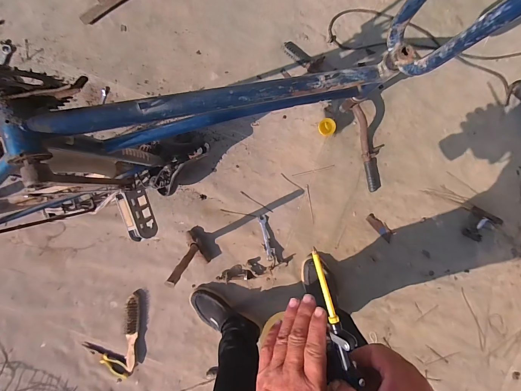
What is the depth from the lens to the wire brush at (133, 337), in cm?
94.8
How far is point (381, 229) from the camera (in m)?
0.953
